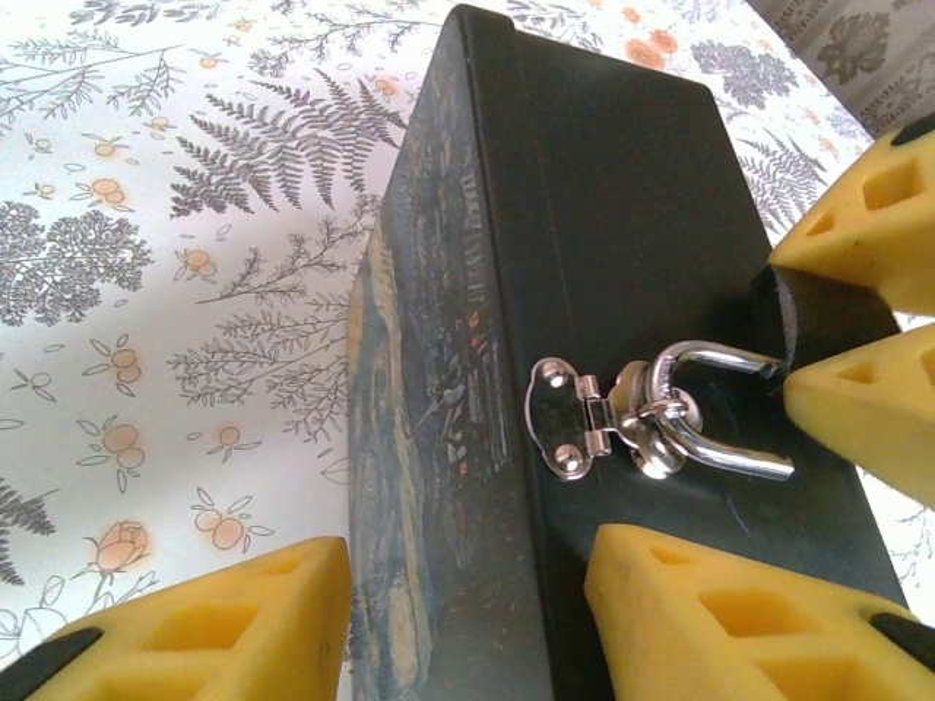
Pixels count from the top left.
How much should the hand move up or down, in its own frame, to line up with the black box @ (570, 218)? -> 1.7 in up
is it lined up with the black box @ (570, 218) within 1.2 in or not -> No
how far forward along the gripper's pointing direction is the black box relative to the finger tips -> Approximately 2.4 in
